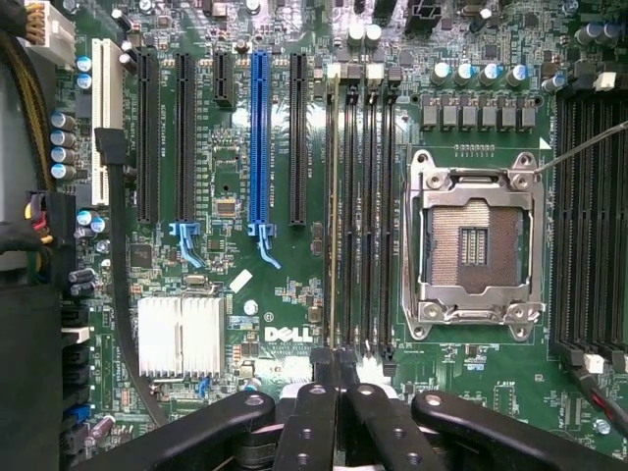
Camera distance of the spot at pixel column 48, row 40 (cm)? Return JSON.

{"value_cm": 18.8}

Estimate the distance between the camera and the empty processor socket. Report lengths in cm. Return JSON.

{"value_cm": 20.7}

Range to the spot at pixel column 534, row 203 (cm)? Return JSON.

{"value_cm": 20.7}

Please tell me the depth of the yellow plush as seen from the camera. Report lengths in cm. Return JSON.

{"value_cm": null}

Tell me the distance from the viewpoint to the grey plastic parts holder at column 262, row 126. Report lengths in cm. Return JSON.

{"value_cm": null}

